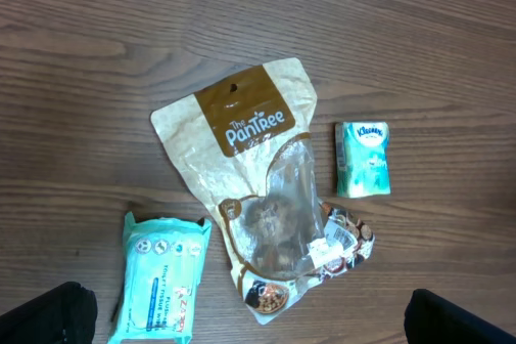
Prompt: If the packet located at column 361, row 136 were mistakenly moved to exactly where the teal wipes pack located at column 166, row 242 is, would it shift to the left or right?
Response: left

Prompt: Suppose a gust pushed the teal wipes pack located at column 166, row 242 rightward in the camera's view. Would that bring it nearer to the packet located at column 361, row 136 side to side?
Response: yes

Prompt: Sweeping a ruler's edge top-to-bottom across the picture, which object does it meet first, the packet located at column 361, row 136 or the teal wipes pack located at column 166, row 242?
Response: the packet

